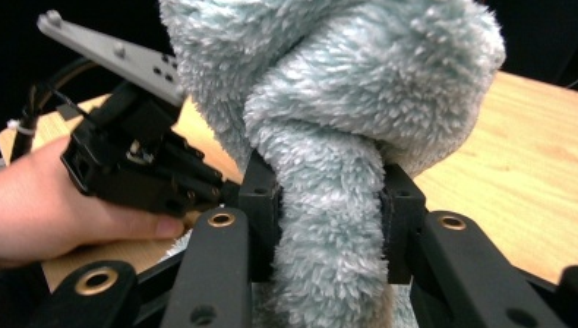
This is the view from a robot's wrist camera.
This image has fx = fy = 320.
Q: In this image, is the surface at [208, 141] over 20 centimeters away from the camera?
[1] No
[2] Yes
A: 2
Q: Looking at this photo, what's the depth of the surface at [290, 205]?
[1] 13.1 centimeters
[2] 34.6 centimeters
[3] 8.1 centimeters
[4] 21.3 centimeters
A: 3
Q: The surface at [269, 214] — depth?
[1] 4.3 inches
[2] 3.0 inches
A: 2
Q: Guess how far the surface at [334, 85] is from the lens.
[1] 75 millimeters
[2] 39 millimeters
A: 1
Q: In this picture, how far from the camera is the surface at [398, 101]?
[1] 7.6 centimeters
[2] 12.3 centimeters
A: 1
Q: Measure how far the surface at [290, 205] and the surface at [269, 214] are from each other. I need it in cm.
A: 0.7 centimeters.
